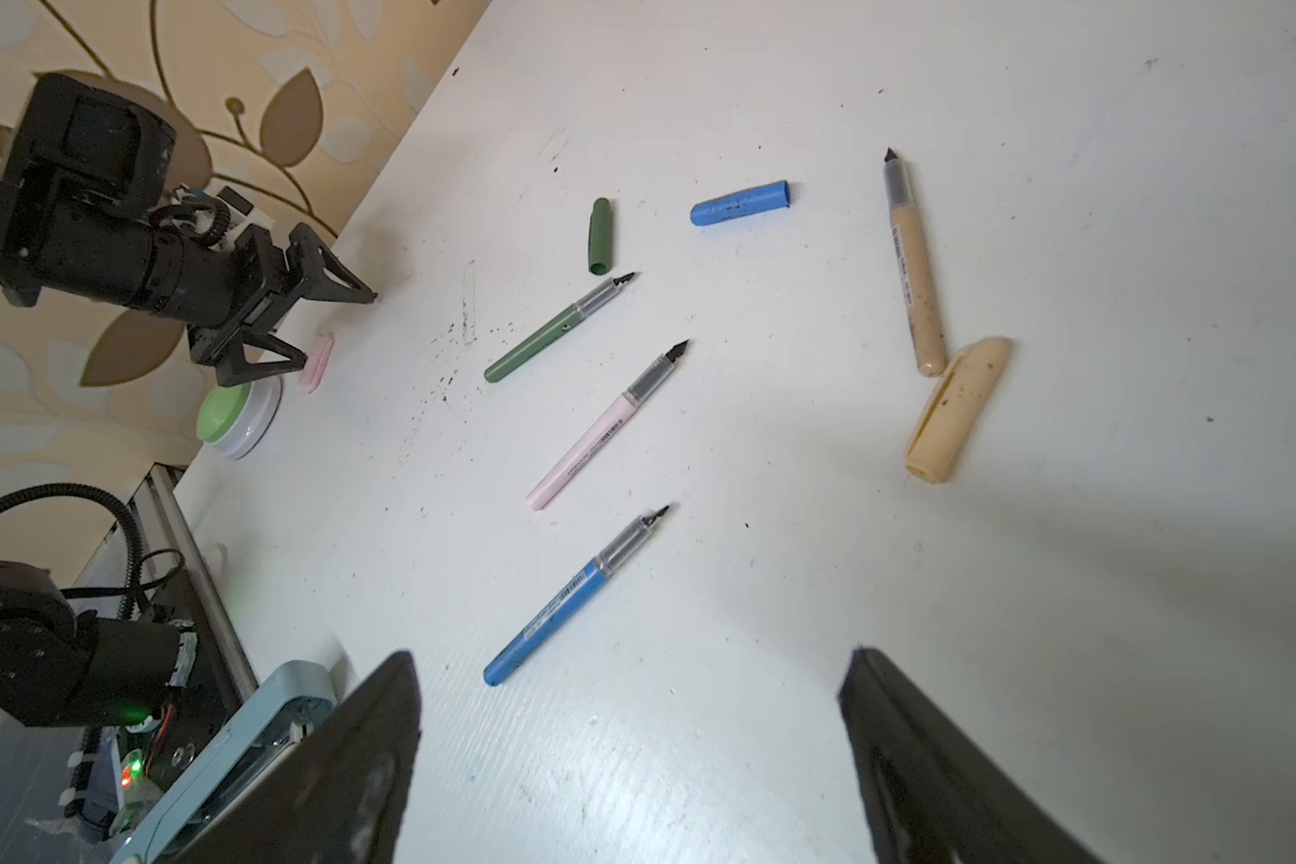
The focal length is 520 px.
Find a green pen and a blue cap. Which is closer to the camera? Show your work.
Green pen: pixel (607, 289), depth ≈ 33.3 cm
Blue cap: pixel (747, 202), depth ≈ 29.9 cm
Comparison: 29.9 < 33.3
Closer to the camera: blue cap
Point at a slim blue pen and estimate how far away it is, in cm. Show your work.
Location: (570, 599)
Endpoints: (486, 683), (659, 510)
Size in pixels = √((659 − 486)² + (683 − 510)²) = 245 px
Real size ≈ 11.8 cm
Depth = focal length × real size / size in pixels = 520 × 11.8 / 245 = 25.0 cm
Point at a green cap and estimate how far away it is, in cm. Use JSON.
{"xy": [601, 222], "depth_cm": 36.1}
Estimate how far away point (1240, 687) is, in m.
0.145
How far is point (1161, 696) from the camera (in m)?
0.151
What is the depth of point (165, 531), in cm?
52.6
